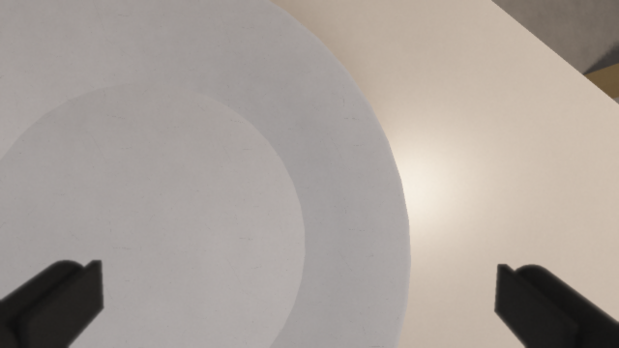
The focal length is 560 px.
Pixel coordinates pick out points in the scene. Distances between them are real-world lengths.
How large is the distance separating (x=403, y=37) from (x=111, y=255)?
0.748 feet

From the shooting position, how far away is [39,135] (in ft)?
0.801

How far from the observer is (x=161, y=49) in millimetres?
273

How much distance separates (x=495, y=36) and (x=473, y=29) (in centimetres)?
2.2

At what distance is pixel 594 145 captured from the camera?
0.447 metres

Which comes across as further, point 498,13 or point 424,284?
point 498,13

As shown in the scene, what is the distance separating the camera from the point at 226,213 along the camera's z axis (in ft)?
0.921

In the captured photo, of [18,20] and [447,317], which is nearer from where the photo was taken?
[18,20]

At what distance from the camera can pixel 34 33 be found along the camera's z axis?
0.241 metres

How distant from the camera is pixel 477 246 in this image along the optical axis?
1.202 feet

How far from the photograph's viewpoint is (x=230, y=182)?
0.285 meters

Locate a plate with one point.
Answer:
(199, 175)

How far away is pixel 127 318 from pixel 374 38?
22.1cm

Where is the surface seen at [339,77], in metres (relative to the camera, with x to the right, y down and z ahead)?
(0.017, -0.053, 0.307)

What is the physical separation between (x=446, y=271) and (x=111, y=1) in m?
0.245

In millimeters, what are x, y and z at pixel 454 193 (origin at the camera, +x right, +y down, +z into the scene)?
(95, 13, 364)

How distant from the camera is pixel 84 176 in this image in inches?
9.87

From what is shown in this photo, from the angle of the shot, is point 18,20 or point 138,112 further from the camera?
point 138,112
